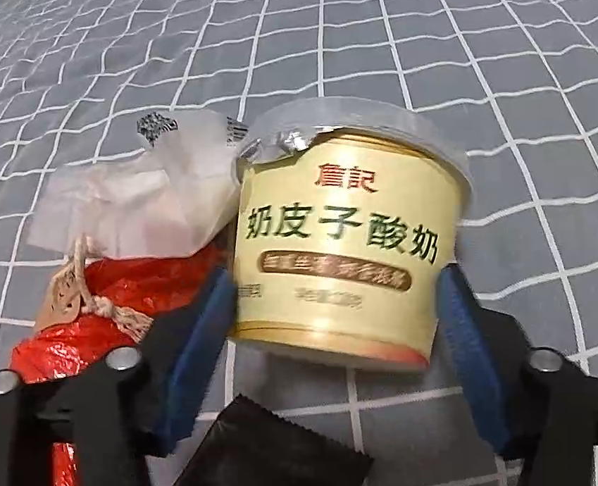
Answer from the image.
Of the cream yogurt cup @ column 343, row 252 and the spot at column 182, row 274, the one nearer the lens is the cream yogurt cup @ column 343, row 252.
The photo places the spot at column 233, row 282 at a depth of 4.8 in.
The cream yogurt cup @ column 343, row 252 and the spot at column 233, row 282 sit about 1.3 in from each other.
From the viewpoint of this photo, the spot at column 546, row 195 is 7.3 in away.
In the depth comparison of the spot at column 270, row 279 and the spot at column 5, row 295, the closer one is the spot at column 270, row 279.
The distance between the lens and the spot at column 492, row 214 is 7.3 in.
The camera is separated from the spot at column 494, row 356 by 3.1 in.
The spot at column 182, row 274 and the spot at column 270, row 279 sit about 2.8 in from each other.
